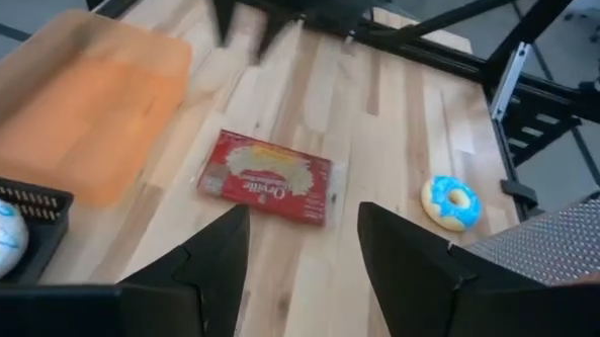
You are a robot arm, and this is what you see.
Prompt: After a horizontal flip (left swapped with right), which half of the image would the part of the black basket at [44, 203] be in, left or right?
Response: Right.

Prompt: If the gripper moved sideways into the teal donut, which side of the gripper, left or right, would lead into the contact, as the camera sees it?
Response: Right.

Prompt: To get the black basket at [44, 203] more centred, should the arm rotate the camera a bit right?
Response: No.

